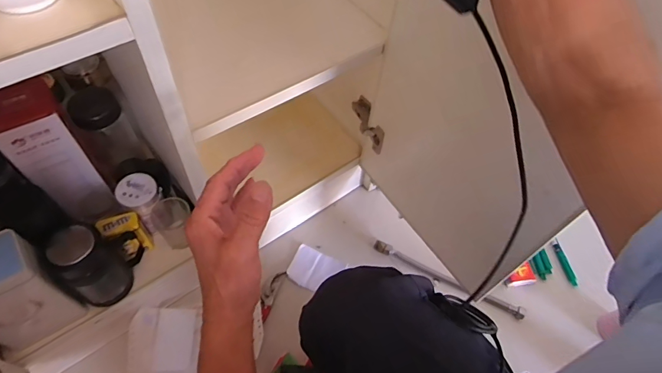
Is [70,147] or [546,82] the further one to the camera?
[70,147]

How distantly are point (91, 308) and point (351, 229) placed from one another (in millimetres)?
484

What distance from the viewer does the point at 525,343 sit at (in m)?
0.775

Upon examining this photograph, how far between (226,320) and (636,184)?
0.325 meters

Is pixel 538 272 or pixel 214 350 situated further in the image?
pixel 538 272

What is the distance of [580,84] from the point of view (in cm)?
29.0

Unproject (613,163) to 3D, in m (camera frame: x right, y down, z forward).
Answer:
(0.203, -0.017, 0.293)

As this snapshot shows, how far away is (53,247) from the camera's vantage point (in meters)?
0.546

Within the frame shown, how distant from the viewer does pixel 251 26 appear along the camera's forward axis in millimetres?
595

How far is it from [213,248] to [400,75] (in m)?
0.414

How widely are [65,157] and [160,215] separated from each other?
0.514 feet

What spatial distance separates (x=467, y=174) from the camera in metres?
0.647

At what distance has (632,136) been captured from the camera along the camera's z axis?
0.277 m

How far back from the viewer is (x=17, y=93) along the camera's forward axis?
53.6 cm

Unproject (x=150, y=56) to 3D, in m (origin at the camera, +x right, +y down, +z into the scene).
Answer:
(-0.166, -0.119, 0.374)

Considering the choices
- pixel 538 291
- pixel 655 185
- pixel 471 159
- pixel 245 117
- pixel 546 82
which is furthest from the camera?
pixel 538 291

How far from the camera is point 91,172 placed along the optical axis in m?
0.624

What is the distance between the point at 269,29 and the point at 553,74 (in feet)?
1.351

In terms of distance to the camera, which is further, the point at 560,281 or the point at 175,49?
the point at 560,281

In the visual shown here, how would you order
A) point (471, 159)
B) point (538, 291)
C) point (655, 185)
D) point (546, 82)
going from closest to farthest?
point (655, 185) → point (546, 82) → point (471, 159) → point (538, 291)

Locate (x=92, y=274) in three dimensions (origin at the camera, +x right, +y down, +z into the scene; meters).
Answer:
(-0.339, 0.125, 0.580)

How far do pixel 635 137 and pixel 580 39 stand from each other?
7.6 centimetres

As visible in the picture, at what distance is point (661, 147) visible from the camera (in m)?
0.266
